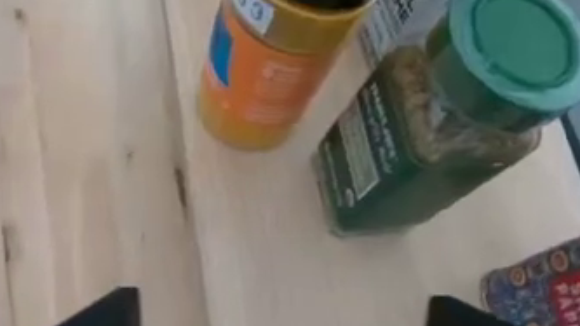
Looking at the picture, what's the actual width of the green jar, in m?
approx. 0.050 metres
Before I go further, how long is the green jar, in m?
approx. 0.110 metres
